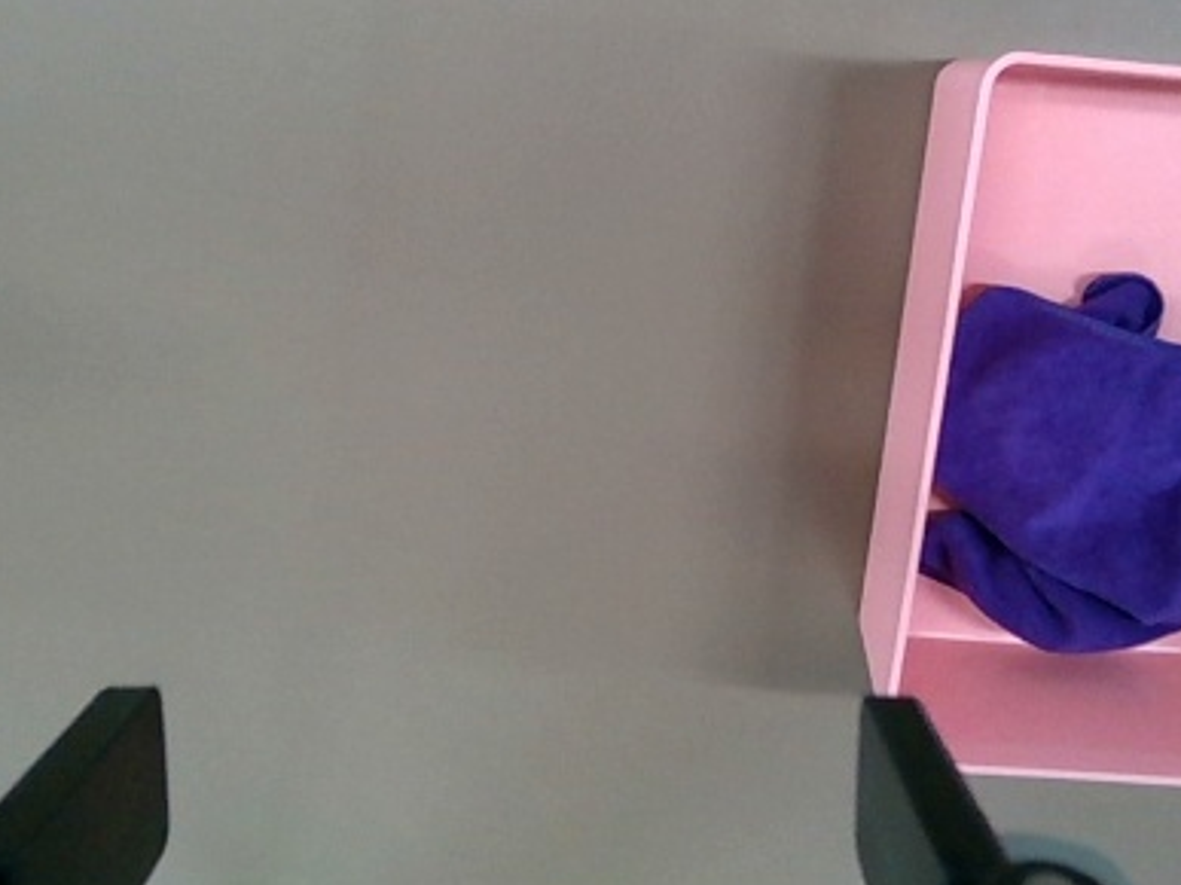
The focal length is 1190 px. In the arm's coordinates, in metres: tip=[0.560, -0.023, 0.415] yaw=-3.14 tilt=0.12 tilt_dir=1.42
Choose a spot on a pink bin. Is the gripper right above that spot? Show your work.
Pink bin: pixel (920, 410)
Where the gripper would land: (586, 216)
Gap right in the image ≈ 0.151 m
Gap up in the image ≈ -0.080 m
Image right, in the arm's axes = (cos(yaw), sin(yaw)) = (cos(-3.14), sin(-3.14)) = (-1.000, -0.002)
Image up, in the arm's axes = (-sin(yaw), cos(yaw)) = (0.002, -1.000)
Move = gap right × image right + gap up × image up = 0.151 × (-1.000, -0.002) + (-0.080) × (0.002, -1.000) = (-0.151, 0.080) m
Goal = tip + move = (0.560, -0.023) + (-0.151, 0.080) = (0.409, 0.057) m
Length of the move = √((-0.151)² + 0.080²) = 0.171 m
Lined up (within 0.02 m)? 0.171 ≥ 0.02, so no
